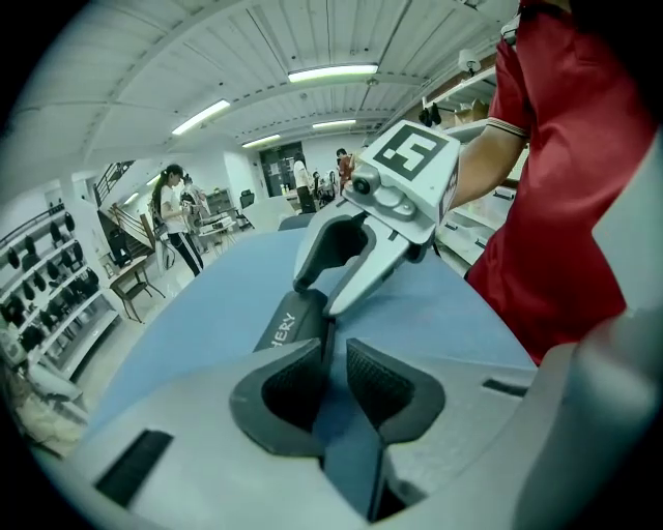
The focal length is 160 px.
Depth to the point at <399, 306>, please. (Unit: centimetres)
21.1 centimetres
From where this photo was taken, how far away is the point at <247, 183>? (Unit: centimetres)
457.3 centimetres
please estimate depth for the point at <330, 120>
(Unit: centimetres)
358.3 centimetres
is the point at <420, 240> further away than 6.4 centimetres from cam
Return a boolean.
true
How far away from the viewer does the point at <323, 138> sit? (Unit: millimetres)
4762 millimetres
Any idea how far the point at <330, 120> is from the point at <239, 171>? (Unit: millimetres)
3203 millimetres
